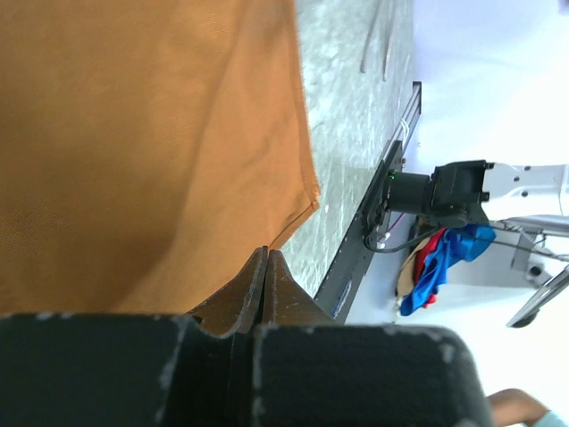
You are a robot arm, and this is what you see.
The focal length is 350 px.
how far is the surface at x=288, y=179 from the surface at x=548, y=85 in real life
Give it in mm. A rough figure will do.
approx 600 mm
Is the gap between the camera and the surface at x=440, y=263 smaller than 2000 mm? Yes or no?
Yes.
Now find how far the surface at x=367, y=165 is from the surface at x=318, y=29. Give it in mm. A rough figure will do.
The distance is about 221 mm.
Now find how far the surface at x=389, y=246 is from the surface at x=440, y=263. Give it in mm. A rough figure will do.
Close to 298 mm.
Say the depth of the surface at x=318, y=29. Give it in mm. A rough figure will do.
That's 289 mm.
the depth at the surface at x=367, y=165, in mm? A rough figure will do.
Estimated at 473 mm.
